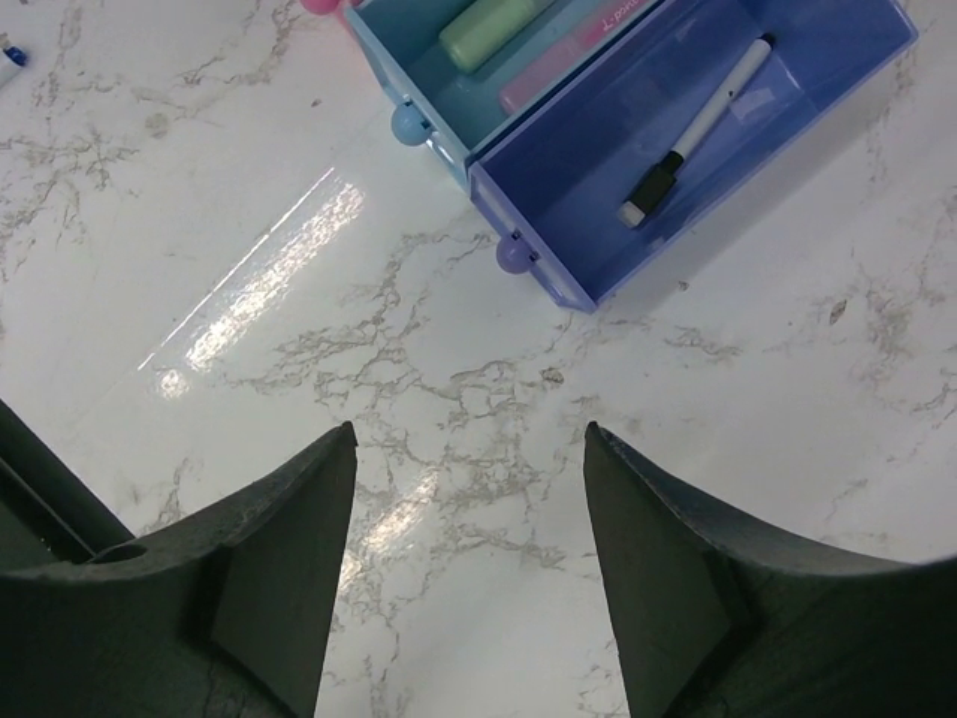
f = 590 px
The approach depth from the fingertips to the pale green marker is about 219mm.
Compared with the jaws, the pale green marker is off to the right.
